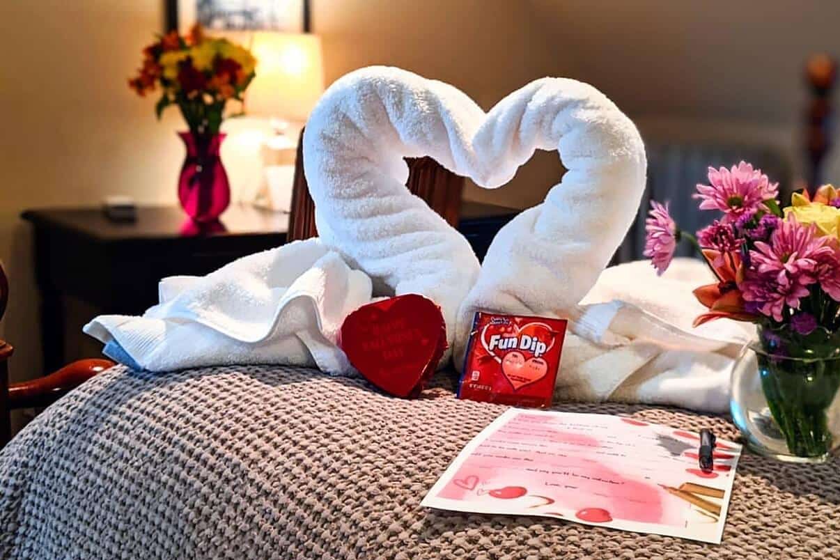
Is the white towel heart sculpture at x=445, y=260 farther from the camera than the flower bouquet at x=793, y=300, or is it the other way around? white towel heart sculpture
Is the pink and white valentine card at x=590, y=475 farther from the camera than the point at x=713, y=368, or is it the other way around? point at x=713, y=368
More than 80 cm between the camera and the glass vase at x=796, y=393? (Y/N) Y
Give me the range from the camera to the fun dip candy packet at x=512, y=360. Measure in centimeters. Leave out the unit. 164
depth from camera for the point at x=487, y=455
Measure in centimeters. Leave out the unit. 146
Checking: how far is the point at x=246, y=329 from my camera right now? Measure in centimeters. Leave out the unit. 164
Check whether the distance from the camera to the point at x=600, y=317 is below 210 cm. (Y/N) Y
Could you work out the distance between the flower bouquet at x=793, y=300 and the white towel heart sculpture at x=445, y=260? Measure in centimeters. Leave out the unit. 40
